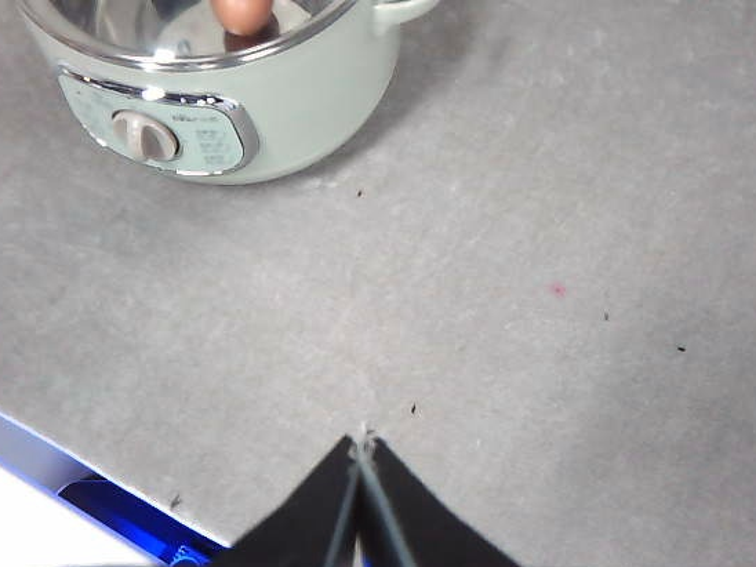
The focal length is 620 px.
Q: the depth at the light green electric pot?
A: That's 341 millimeters.
